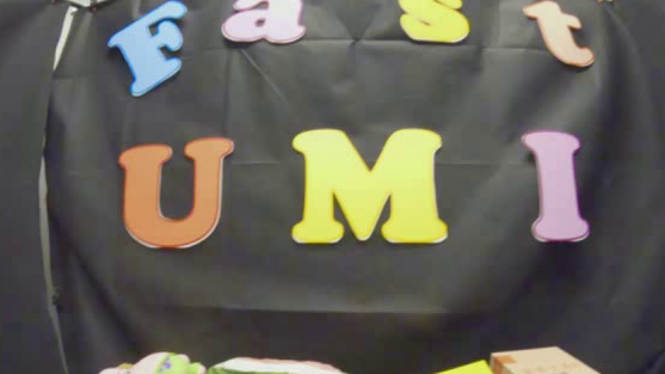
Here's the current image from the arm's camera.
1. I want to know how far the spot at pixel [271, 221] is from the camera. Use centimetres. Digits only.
87.1
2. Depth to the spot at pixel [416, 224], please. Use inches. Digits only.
33.8
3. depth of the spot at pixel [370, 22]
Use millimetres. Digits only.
940
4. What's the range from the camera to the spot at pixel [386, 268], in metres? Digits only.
0.844
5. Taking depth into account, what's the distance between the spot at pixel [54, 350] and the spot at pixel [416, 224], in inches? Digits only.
43.0
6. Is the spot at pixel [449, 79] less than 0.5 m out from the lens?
No
